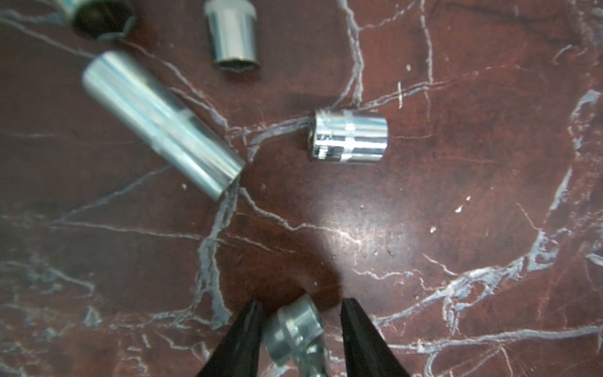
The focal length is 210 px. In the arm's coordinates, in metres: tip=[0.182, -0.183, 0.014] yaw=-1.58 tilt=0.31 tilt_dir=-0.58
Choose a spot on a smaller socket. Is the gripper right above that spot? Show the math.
Smaller socket: pixel (294, 327)
Where the gripper would land: (300, 307)
Gap right in the picture ≈ -0.005 m
Gap up in the picture ≈ -0.001 m
Picture right, in the arm's axes = (cos(yaw), sin(yaw)) = (cos(-1.58), sin(-1.58)) = (-0.009, -1.000)
Picture up, in the arm's axes = (-sin(yaw), cos(yaw)) = (1.000, -0.009)
Move = gap right × picture right + gap up × picture up = -0.005 × (-0.009, -1.000) + (-0.001) × (1.000, -0.009) = (-0.001, 0.005) m
New position = tip + move = (0.182, -0.183) + (-0.001, 0.005) = (0.181, -0.178) m
Distance to move = √((-0.001)² + 0.005²) = 0.005 m
Lined up (within 0.02 m)? 0.005 < 0.02, so yes
